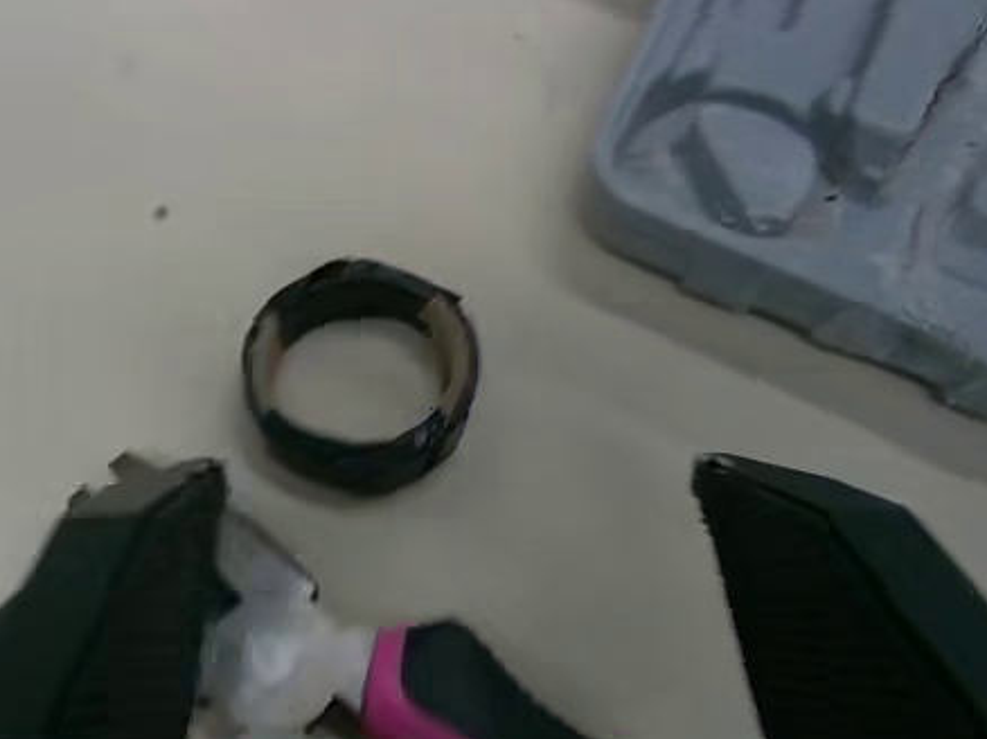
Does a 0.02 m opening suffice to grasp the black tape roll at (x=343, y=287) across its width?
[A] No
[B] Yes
A
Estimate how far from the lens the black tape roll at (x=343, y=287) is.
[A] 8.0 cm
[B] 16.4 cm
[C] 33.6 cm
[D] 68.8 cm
B
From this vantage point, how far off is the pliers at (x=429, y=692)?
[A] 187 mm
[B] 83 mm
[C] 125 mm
C
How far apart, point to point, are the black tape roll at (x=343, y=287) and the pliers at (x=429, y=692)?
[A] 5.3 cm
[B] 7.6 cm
B
